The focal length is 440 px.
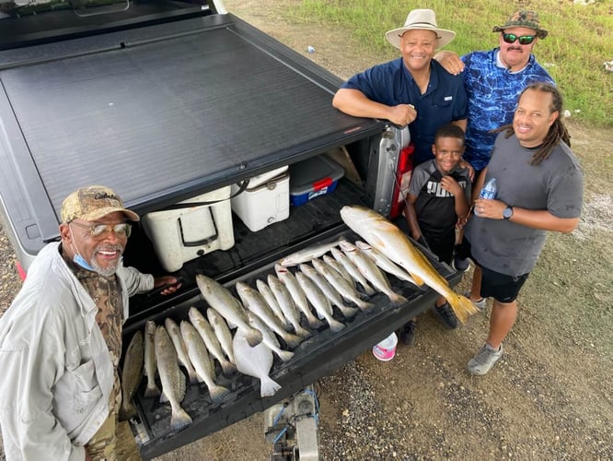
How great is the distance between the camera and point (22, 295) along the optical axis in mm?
1801

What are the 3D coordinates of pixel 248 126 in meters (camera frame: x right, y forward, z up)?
(-0.39, 2.94, 0.70)

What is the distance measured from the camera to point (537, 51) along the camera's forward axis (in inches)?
368

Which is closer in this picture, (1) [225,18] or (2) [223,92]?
(2) [223,92]

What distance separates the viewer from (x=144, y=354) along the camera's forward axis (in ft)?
8.13

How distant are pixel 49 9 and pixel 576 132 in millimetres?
7417

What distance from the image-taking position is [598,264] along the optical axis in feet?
15.3

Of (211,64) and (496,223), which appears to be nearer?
(496,223)

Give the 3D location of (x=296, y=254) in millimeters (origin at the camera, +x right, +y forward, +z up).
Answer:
(-67, 3043, -170)

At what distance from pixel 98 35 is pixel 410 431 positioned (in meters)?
4.51

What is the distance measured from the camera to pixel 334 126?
2947 mm

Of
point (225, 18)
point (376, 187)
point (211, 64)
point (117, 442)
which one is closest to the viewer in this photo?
point (117, 442)

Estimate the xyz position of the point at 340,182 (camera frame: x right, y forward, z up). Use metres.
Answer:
(0.30, 3.89, 0.43)

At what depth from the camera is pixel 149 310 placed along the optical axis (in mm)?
2707

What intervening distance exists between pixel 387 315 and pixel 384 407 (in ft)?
3.60

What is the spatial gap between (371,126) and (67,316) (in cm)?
212

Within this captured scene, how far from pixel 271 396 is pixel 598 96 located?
8400 millimetres

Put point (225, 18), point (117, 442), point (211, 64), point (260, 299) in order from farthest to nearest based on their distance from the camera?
1. point (225, 18)
2. point (211, 64)
3. point (260, 299)
4. point (117, 442)

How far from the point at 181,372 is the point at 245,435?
985 mm

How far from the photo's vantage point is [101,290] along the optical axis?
213 centimetres

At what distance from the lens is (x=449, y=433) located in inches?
126

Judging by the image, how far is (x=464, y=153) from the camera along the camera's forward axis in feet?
12.3

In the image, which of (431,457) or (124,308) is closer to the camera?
(124,308)
